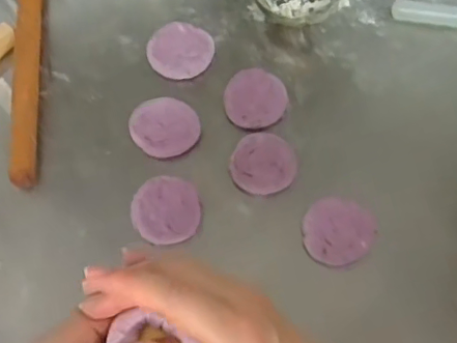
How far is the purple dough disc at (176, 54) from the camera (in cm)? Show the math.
Opposite edges: (146, 50), (215, 50)
Physical size ≈ 8.5 cm
Apparent size = 215 - 146 = 69 px
Focal length ≈ 600 px
Distance from the camera = focal length * physical size / apparent size = 600 * 8.5 / 69 = 73.9 cm
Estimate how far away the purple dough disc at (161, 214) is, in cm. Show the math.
Opposite edges: (130, 210), (201, 210)
Physical size ≈ 7.9 cm
Apparent size = 201 - 130 = 71 px
Distance from the camera = focal length * physical size / apparent size = 600 * 7.9 / 71 = 66.8 cm
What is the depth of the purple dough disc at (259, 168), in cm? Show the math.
Opposite edges: (229, 164), (297, 164)
Physical size ≈ 7.8 cm
Apparent size = 297 - 229 = 68 px
Distance from the camera = focal length * physical size / apparent size = 600 * 7.8 / 68 = 68.8 cm
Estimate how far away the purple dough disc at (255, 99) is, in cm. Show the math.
Opposite edges: (223, 99), (288, 99)
Physical size ≈ 7.9 cm
Apparent size = 288 - 223 = 65 px
Distance from the camera = focal length * physical size / apparent size = 600 * 7.9 / 65 = 72.9 cm
